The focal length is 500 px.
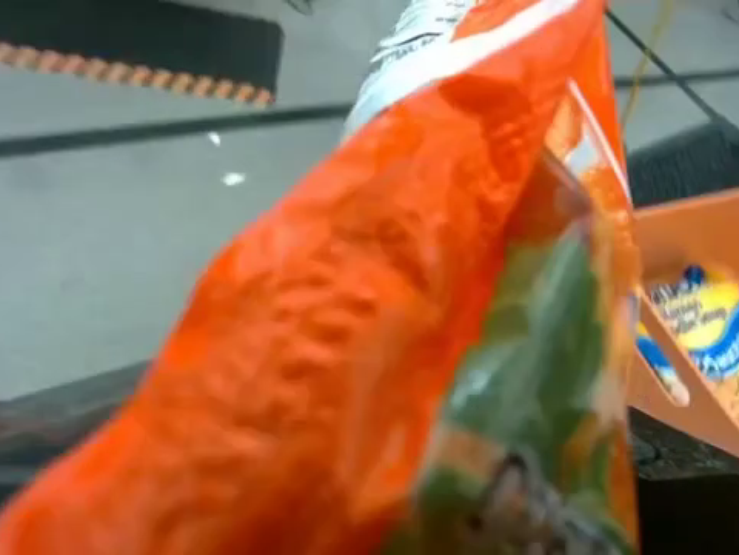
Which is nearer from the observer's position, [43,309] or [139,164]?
[43,309]

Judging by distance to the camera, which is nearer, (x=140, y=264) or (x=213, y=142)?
(x=140, y=264)

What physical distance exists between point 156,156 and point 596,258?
4.880ft

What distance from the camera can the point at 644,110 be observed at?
1960 millimetres

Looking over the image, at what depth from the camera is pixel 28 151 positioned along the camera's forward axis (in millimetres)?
1296

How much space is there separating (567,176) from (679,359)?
0.204 meters

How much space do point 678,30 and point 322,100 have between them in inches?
76.25

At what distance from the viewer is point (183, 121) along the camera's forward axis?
1474 mm

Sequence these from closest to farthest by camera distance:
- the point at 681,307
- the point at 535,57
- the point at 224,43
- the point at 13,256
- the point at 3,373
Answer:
the point at 535,57, the point at 681,307, the point at 3,373, the point at 13,256, the point at 224,43

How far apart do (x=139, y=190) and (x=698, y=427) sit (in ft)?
4.431

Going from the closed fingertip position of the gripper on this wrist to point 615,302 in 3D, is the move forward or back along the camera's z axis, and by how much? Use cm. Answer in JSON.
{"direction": "back", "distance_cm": 4.5}

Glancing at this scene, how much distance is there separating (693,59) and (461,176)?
2837mm

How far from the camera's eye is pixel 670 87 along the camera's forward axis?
2107 millimetres

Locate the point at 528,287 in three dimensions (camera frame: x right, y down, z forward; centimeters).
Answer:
(1.9, 0.1, 6.0)

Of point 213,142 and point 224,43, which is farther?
point 224,43

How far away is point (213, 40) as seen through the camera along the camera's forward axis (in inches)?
66.80

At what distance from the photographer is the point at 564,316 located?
6.0cm

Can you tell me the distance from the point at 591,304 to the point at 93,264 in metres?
1.296

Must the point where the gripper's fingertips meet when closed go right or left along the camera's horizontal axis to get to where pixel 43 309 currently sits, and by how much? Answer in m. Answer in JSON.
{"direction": "left", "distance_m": 0.716}

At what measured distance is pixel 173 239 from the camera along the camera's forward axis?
1250mm

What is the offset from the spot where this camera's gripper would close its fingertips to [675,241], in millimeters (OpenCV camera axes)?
(168, -42, 180)

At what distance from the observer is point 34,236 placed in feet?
3.855

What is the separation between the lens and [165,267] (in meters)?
1.206

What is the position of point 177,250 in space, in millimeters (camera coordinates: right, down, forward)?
(-469, -66, 1237)

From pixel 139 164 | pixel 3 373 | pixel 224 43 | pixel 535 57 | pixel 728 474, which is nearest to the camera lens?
pixel 728 474

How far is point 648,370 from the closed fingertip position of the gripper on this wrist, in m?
0.182

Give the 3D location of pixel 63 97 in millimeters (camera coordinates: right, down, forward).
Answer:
(-858, -504, 1420)
